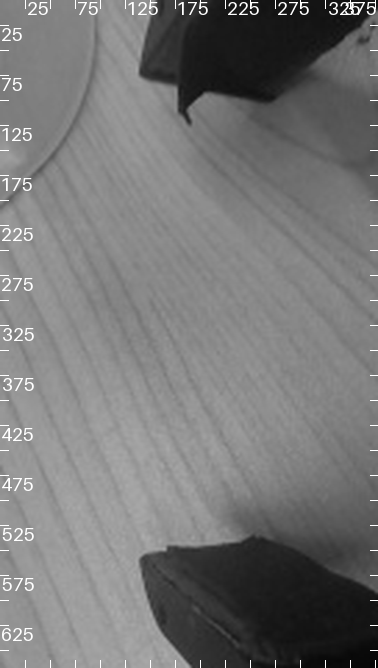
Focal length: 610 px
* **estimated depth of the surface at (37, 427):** 122mm
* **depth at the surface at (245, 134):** 108mm
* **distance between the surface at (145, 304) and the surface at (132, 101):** 39mm
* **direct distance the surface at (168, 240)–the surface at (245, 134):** 23mm
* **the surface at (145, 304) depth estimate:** 114mm
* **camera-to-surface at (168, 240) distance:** 113mm
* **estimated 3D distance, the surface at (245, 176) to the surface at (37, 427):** 64mm
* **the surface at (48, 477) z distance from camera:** 121mm
